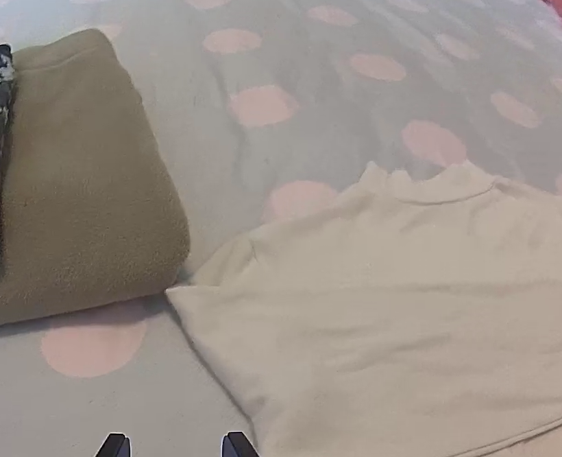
Q1. how far the surface at <401, 141> from the surface at <278, 101>
(in cm) Just the number.
A1. 13.0

Q2. is the surface at <278, 101> nearer to camera compared to the surface at <22, 311>
A2. no

Q3. Compute the norm of the vector from the surface at <55, 113> to the surface at <57, 140>. (in cm) Just the number.
A3. 4.2

Q4. I'd like the distance from the camera to the surface at <55, 113>. (in cm) Just the number.
A4. 38.4

Q5. I'm trying to tell which is farther from the camera, the surface at <401, 141> or the surface at <425, 307>.
A5. surface at <401, 141>

